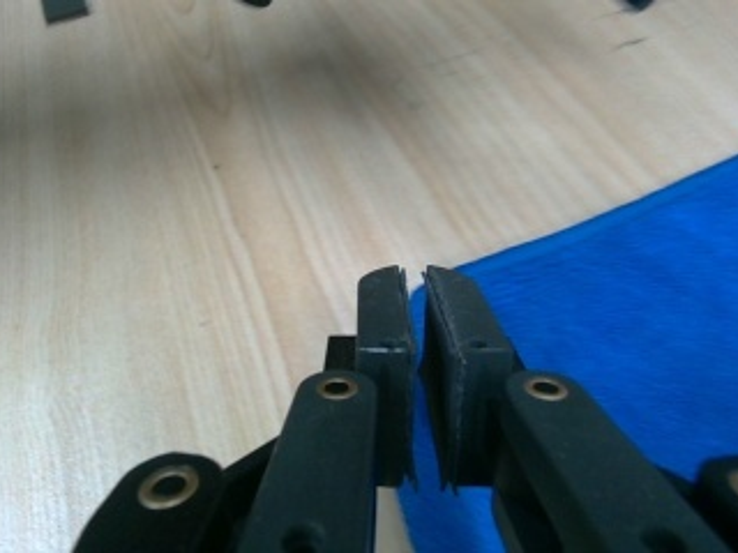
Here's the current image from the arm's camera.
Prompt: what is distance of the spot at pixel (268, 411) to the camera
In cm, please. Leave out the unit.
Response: 14.1

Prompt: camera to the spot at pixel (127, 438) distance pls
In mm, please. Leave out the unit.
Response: 139

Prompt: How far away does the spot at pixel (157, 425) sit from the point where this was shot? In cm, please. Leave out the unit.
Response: 14.0

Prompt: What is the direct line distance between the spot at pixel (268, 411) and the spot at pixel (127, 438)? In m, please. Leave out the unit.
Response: 0.039

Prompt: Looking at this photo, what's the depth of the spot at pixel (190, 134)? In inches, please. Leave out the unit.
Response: 7.9

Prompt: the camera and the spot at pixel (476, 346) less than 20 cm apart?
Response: Yes

